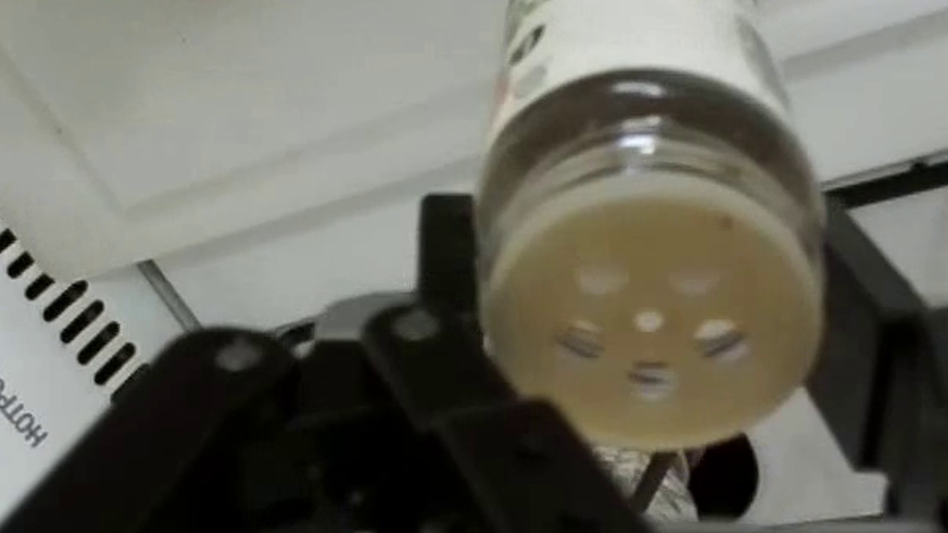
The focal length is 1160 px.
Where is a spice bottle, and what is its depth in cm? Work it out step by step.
Pixel: (651, 203)
Edge pixels: (484, 172), (812, 172)
Apparent size = 812 - 484 = 328 px
Actual size: about 4.2 cm
Distance = focal length * actual size / apparent size = 1160 * 4.2 / 328 = 14.9 cm
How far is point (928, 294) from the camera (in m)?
0.388
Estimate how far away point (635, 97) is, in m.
0.149
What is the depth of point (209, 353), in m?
0.117
